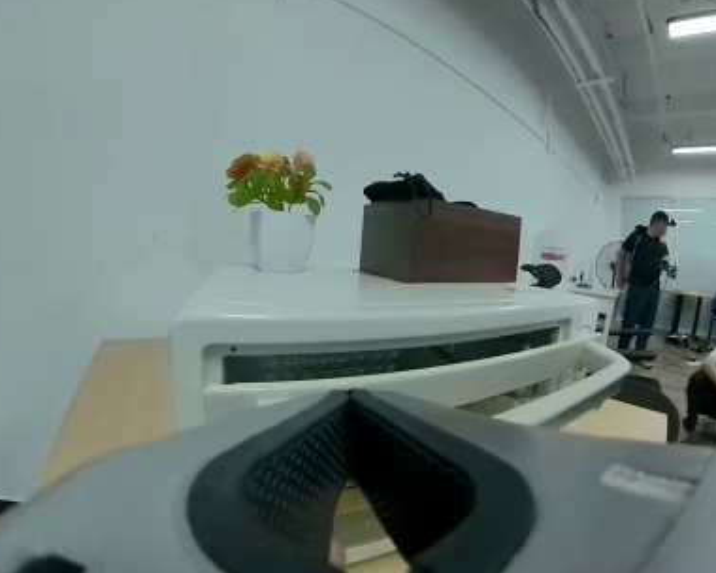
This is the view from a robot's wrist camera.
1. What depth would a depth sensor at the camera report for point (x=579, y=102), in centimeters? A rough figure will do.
292 centimeters
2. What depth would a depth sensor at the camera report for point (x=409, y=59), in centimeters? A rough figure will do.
117 centimeters
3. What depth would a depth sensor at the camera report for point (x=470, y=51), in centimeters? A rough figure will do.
145 centimeters
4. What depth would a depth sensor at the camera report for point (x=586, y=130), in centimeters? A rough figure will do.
312 centimeters
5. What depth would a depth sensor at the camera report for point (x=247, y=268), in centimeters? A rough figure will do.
33 centimeters
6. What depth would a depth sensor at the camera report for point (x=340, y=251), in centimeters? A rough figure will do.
111 centimeters
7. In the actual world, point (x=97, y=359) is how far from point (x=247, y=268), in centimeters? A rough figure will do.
57 centimeters
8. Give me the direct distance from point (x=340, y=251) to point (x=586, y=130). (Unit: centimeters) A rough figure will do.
444 centimeters
